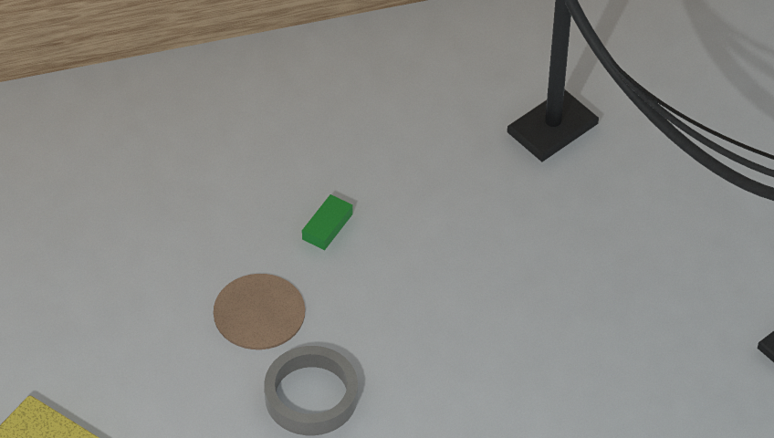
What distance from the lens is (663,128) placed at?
8.917 feet

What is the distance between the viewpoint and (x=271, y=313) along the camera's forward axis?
2.75 m

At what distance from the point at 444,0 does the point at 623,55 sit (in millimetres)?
227

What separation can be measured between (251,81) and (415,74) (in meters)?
0.19

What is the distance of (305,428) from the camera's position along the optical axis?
264.7 centimetres

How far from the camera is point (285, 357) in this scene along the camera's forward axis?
2690 millimetres

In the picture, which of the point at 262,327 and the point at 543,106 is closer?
the point at 262,327

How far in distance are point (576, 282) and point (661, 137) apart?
0.23m

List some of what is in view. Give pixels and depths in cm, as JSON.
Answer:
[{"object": "block", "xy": [327, 222], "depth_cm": 281.2}, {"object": "coaster", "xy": [258, 311], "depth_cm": 275.1}]

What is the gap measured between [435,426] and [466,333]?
0.12m

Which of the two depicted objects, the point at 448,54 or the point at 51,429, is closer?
the point at 51,429

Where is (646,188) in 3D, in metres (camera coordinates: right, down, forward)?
(0.292, -0.034, 2.866)

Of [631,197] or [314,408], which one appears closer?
[314,408]

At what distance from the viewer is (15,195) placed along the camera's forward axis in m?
2.85

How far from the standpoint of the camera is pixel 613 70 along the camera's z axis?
273.8 centimetres

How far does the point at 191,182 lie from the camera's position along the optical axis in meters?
2.87

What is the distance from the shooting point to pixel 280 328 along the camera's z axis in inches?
107.76

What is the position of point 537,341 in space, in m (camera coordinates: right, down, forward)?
(0.161, 0.132, 2.734)
